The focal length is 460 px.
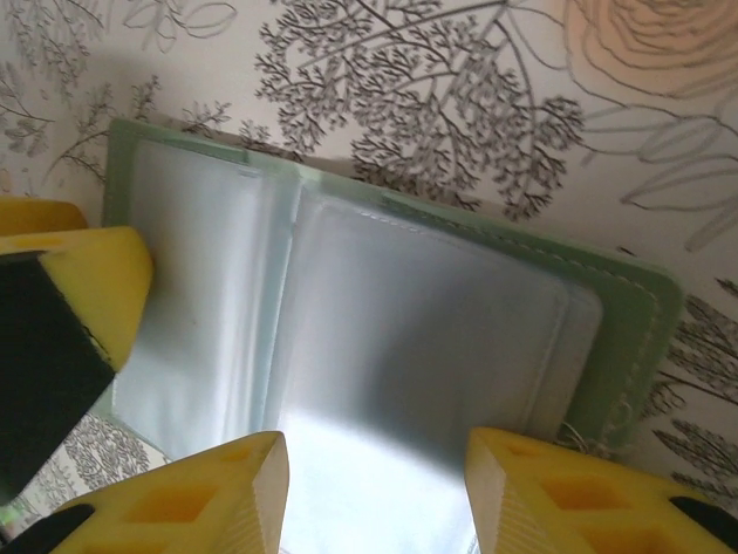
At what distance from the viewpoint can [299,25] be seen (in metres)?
0.108

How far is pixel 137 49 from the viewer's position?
14.1cm

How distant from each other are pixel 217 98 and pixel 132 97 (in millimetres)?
40

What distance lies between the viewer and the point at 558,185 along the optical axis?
0.272 ft

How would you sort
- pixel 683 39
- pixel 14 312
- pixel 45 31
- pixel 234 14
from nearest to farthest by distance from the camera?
pixel 683 39, pixel 14 312, pixel 234 14, pixel 45 31

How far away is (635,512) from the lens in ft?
0.197

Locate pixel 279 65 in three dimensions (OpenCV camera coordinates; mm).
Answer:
(-22, -53, 113)

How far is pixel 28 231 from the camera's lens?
0.162 metres

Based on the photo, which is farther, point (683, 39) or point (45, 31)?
point (45, 31)

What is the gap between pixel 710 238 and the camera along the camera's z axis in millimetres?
72

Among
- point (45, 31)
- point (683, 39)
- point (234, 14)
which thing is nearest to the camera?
point (683, 39)

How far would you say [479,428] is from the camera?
8.8cm

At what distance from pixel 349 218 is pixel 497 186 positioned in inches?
1.32

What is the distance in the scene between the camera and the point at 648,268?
3.03 inches

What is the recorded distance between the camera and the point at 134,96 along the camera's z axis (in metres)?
0.146

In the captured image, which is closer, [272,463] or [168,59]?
[272,463]

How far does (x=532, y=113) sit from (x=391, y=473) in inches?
3.37

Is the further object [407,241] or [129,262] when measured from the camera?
[129,262]

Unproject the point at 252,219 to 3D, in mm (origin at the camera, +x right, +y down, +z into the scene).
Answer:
(-31, -15, 120)

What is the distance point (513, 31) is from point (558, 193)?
0.031m

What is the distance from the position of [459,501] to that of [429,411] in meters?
0.022

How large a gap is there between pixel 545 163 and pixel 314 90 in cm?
5.7

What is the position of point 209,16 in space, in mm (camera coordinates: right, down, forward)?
(-43, -71, 123)
